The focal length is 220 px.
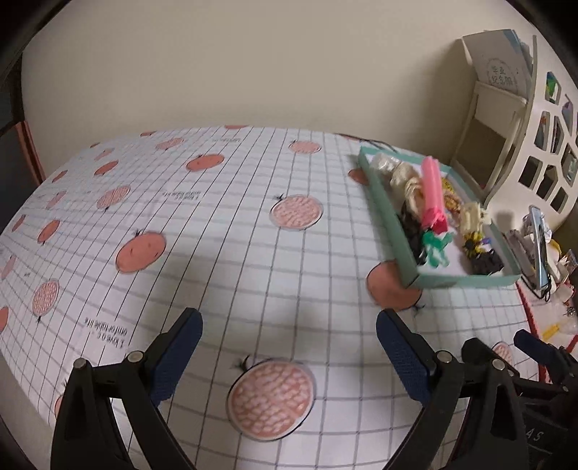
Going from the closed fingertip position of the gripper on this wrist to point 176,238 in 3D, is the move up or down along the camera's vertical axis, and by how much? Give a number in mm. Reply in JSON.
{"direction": "up", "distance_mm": 47}

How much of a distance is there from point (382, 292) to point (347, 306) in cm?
4.3

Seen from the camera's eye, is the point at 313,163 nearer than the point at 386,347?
No

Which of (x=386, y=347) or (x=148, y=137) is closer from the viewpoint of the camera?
(x=386, y=347)

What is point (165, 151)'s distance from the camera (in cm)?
40.3

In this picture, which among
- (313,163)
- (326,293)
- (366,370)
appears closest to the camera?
(366,370)

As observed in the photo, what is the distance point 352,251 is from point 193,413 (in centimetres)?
22.1

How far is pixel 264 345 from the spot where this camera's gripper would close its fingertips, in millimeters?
60

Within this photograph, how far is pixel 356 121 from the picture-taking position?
51.4 centimetres

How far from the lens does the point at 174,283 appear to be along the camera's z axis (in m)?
0.199

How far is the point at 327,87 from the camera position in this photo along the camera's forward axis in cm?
45.6

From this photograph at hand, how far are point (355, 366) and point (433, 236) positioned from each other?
16.3 cm

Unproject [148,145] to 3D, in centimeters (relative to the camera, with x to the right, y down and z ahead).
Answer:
(-35.6, -26.3, 43.9)

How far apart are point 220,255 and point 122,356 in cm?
14.6

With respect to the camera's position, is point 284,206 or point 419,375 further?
point 284,206

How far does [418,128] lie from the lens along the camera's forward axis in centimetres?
48.3

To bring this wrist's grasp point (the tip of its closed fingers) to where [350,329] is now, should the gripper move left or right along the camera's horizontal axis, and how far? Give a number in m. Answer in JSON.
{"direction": "right", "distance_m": 0.054}

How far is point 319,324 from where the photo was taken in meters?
0.182

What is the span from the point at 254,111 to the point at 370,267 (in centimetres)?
53.5

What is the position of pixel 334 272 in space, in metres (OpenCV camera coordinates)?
(0.047, 0.024, 0.219)

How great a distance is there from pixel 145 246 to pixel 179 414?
0.190 metres

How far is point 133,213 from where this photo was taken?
0.265 metres

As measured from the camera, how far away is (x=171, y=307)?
0.595ft

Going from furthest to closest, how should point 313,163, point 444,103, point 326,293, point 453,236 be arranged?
point 444,103 → point 313,163 → point 453,236 → point 326,293

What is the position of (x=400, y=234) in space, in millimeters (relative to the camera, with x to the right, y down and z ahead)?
(123, -16, 222)

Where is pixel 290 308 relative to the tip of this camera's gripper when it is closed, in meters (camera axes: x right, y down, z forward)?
(0.002, 0.017, 0.060)

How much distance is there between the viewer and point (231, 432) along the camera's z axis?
117mm
